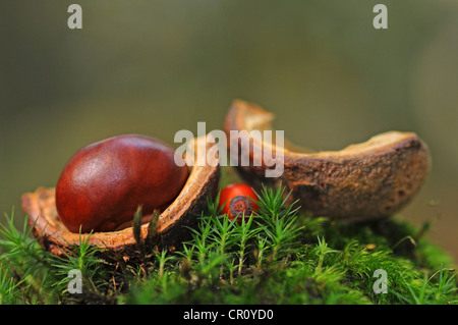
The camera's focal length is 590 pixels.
Where along the depth axis is the horse chestnut, counting from the camera? Round it.
5 inches
